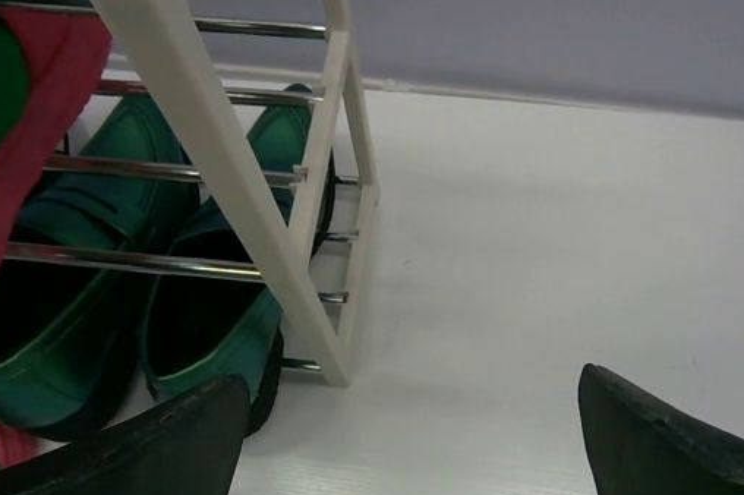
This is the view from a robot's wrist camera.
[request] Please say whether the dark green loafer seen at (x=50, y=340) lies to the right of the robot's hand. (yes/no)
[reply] No.
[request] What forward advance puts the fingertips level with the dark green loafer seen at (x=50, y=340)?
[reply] About 13.3 cm, forward only.
